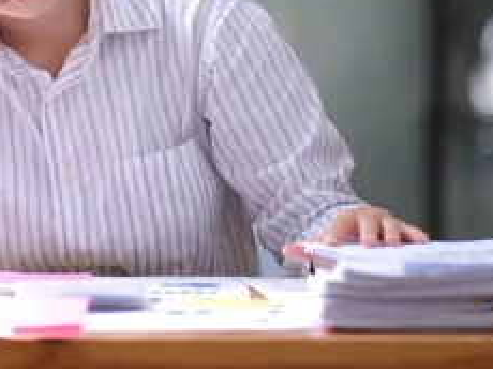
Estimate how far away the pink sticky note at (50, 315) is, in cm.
304.8
